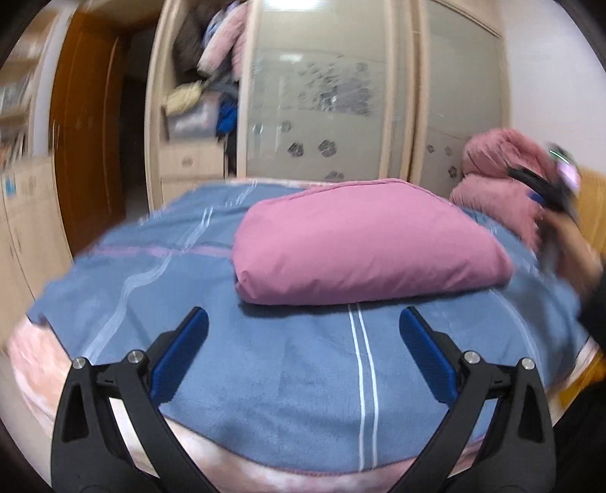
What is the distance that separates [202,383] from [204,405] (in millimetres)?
25

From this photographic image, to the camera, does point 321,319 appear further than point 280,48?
No

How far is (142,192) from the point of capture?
6.876 ft

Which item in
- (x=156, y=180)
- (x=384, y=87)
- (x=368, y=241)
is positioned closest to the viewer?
(x=368, y=241)

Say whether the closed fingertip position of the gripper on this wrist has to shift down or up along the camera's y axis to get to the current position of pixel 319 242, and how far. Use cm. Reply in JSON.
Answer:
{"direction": "up", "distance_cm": 3.4}

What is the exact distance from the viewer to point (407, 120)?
1.121m

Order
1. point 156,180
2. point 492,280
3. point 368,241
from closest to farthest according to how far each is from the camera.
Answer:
point 368,241
point 492,280
point 156,180

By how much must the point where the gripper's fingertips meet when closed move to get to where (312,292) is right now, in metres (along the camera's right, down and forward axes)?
(0.010, 0.026, 0.143)

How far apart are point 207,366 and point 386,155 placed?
128.0 cm

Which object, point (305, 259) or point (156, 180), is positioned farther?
point (156, 180)

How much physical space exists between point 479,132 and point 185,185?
1947 millimetres

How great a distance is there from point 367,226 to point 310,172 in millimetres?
966

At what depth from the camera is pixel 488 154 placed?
0.776 m

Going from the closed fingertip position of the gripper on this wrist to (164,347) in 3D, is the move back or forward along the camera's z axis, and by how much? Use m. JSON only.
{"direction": "back", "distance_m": 0.058}

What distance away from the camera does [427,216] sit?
35.4 cm

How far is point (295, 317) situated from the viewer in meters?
0.282

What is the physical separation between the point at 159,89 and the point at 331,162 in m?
1.140

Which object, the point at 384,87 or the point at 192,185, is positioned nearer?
the point at 384,87

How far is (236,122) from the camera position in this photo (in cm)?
108.4

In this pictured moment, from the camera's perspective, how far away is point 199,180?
124.1 cm

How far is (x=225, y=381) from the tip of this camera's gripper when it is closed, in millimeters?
138

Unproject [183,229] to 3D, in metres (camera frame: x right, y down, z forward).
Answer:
(-0.281, -0.028, 0.495)

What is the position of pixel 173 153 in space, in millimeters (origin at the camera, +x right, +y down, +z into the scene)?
(-775, -523, 1159)

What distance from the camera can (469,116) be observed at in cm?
106.8

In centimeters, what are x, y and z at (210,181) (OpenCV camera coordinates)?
(-54.1, -35.1, 124.6)

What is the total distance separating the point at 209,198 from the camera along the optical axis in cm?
77.7

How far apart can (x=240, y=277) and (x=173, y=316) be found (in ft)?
0.346
